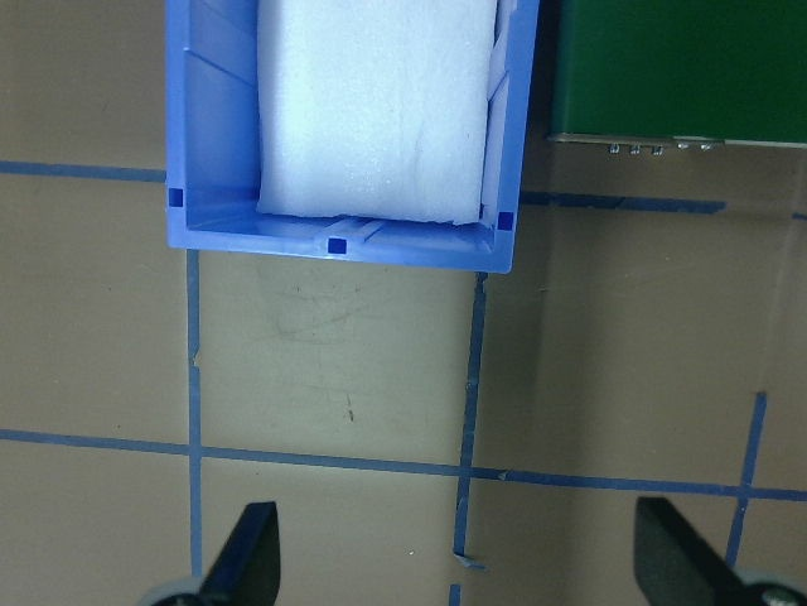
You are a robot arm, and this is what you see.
tcp to the blue bin at x=211, y=56 along the approach axis, how far
Answer in cm.
21.0 cm
Exercise: find the lateral displacement from the fingertips to the blue bin at x=211, y=56. Answer in cm.
Left by 13.1 cm
Is the blue bin at x=211, y=56 higher or lower than the gripper's aim point in the wrist camera, and by what distance (cm)?
Up by 18.4 cm
